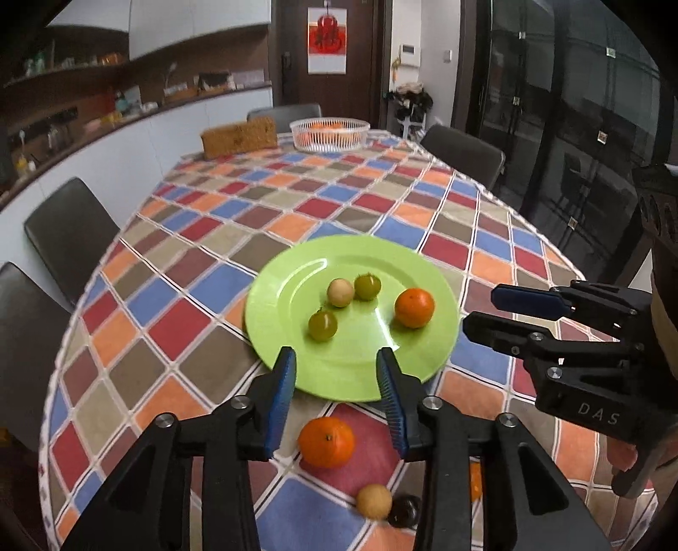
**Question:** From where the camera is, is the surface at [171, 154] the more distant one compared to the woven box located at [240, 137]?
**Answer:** yes

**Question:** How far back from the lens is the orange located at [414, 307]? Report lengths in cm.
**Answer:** 24 cm.

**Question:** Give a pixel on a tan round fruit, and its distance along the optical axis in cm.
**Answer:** [340, 291], 26 cm

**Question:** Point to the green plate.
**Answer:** [297, 339]

